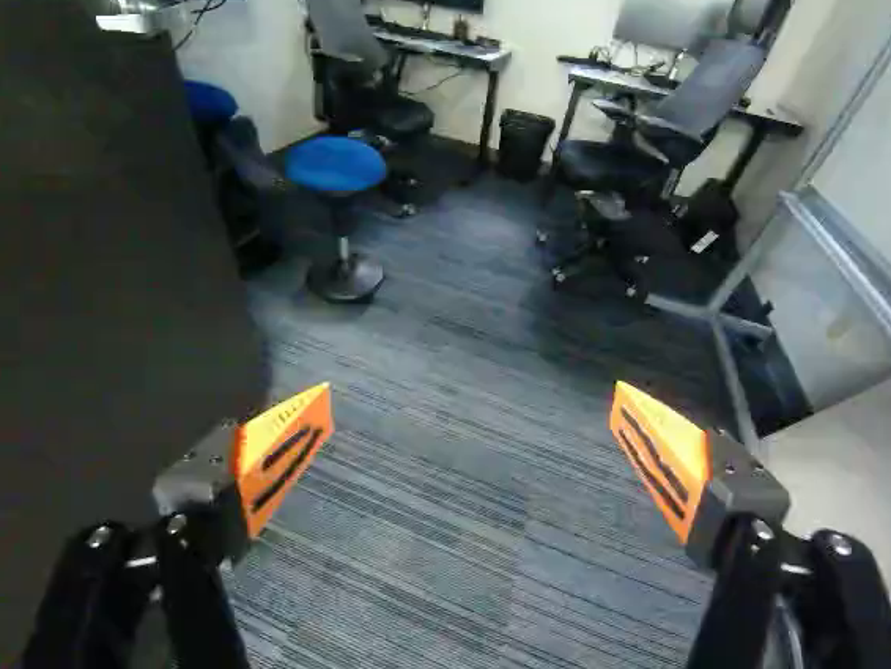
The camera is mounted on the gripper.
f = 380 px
I need the width of the black bin.
Options: 0.59 m | 2.13 m | 0.31 m | 1.13 m
0.31 m
Which is at less depth: the black bin or the blue-topped stool?
Options: the black bin | the blue-topped stool
the blue-topped stool
what is distance between the blue-topped stool and the black bin
Options: 1.68 m | 6.61 m | 0.85 m | 3.33 m
1.68 m
depth from camera for the door
Options: 0.48 m | 0.87 m
0.48 m
